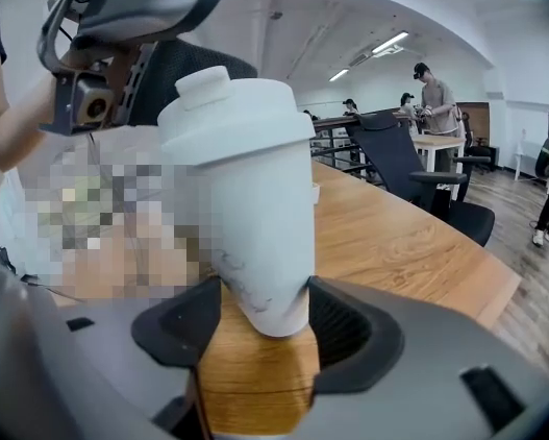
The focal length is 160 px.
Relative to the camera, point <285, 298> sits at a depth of 3.8 in.
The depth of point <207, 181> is 2.3 in.
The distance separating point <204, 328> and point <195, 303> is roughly 0.8 in.
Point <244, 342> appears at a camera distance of 5.4 in.
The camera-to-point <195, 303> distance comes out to 2.8 in.
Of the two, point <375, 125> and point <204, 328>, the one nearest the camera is point <204, 328>.
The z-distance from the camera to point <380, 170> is 32.2 in.
